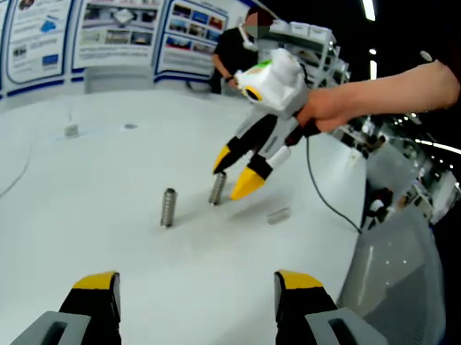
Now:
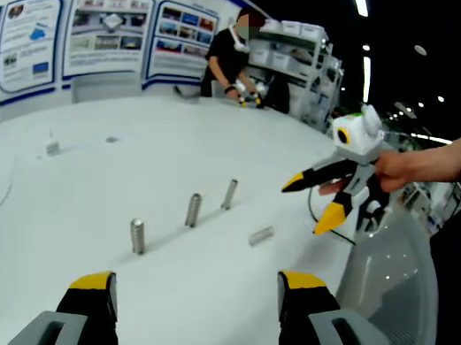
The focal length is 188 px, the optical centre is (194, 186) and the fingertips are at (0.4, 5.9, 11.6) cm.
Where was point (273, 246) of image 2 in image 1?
[289, 228]
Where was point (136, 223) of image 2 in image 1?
[171, 191]
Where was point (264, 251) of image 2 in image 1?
[281, 232]
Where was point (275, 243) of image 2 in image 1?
[291, 225]
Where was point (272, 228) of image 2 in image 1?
[288, 210]
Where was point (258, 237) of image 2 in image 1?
[276, 217]
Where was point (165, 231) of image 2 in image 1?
[191, 206]
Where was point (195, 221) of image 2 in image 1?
[218, 199]
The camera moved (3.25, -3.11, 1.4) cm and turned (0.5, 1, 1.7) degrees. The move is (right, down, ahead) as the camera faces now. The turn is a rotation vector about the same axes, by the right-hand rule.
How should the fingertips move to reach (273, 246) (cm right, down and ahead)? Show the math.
Same point in image 1: (289, 228)
Lens distortion: too large to triangulate
Depth by eye ≈ 27.2 cm
Right of the camera ≈ 12.8 cm
Down from the camera ≈ 9.6 cm
From the fingertips = (right, down, depth) - fingertips = (12.8, 9.6, 27.2) - (0.4, 5.9, 11.6) = (12.4, 3.7, 15.6) cm
Is that point where the fingertips would close? no
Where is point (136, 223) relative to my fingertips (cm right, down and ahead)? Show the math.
Same point in image 1: (171, 191)
Lens distortion: small
Without the rotation = (171, 191) rotated by (-0.5, -1, -1.7) degrees = (168, 193)
Shift in x = 168 - 136 = 32 px
Pixels from centre = 168 - 194 = -26 px
Depth = (focal length * move right - pixels from centre * move ahead) / shift = (188 * 3.25 - (-26) * 1.4) / 32 = (611 - (-36.4)) / 32 = 647.4 / 32 = 20.2 cm
Right of the camera ≈ -6.5 cm
Down from the camera ≈ 4.1 cm
From the fingertips = (right, down, depth) - fingertips = (-6.5, 4.1, 20.2) - (0.4, 5.9, 11.6) = (-6.9, -1.8, 8.6) cm
Is that point where the fingertips would close? no
